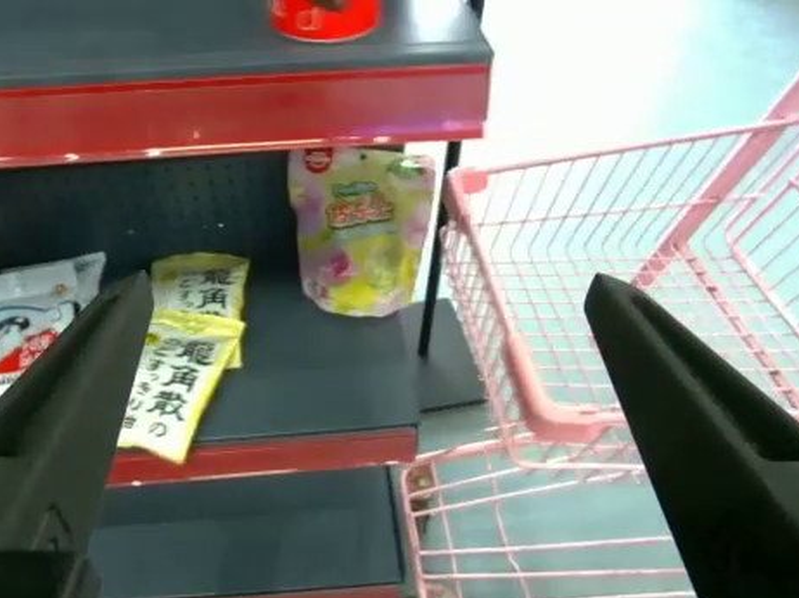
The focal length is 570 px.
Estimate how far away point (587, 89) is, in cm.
219.2
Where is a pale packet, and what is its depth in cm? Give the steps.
Pixel: (362, 225)
Edge pixels: (296, 232), (428, 232)
Size in the image = 428 - 296 = 132 px
True size ≈ 15.8 cm
Depth = focal length · true size / size in the image = 570 · 15.8 / 132 = 68.2 cm
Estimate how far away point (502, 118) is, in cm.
206.1
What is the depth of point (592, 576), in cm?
95.2
